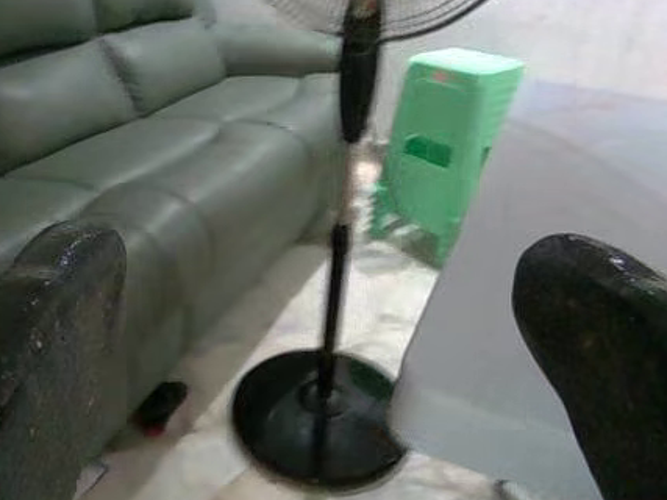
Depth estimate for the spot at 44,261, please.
Approximately 8 centimeters
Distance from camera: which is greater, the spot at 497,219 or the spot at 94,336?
The spot at 497,219
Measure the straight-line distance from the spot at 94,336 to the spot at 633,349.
Approximately 7 centimeters
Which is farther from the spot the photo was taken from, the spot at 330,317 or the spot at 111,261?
The spot at 330,317
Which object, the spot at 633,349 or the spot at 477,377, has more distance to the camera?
The spot at 477,377
